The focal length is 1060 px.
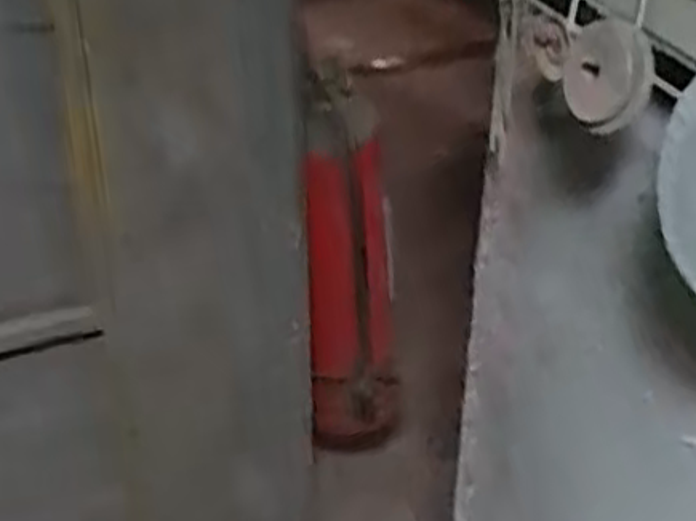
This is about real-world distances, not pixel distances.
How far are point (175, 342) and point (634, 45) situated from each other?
3.624ft

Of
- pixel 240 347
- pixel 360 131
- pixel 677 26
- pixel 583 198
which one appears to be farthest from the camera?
pixel 240 347

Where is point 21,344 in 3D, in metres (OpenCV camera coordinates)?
(-0.402, 0.103, 1.301)

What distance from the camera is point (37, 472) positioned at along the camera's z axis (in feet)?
4.334

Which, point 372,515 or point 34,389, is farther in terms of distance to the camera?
point 372,515

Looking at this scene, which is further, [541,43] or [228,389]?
[228,389]

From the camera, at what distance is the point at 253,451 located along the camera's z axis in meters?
1.757

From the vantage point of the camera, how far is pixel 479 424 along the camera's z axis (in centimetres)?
84.2

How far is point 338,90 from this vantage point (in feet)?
4.307

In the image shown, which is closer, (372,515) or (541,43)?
(541,43)

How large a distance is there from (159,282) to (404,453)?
53.0 centimetres

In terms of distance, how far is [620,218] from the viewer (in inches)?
24.87

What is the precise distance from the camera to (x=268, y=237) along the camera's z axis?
1386 mm

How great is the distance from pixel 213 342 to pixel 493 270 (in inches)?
33.58

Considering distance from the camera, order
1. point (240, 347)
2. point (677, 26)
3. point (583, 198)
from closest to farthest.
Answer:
1. point (677, 26)
2. point (583, 198)
3. point (240, 347)

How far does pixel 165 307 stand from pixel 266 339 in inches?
6.51

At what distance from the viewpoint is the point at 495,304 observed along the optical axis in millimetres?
774

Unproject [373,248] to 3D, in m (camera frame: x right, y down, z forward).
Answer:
(0.036, -0.017, 1.485)

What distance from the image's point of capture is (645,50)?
50.5 centimetres

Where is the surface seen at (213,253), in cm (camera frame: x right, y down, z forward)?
(-17.9, -0.9, 140.6)

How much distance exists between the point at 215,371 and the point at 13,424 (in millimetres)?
389

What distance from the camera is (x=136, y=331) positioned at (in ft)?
4.754

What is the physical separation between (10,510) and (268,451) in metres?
0.491
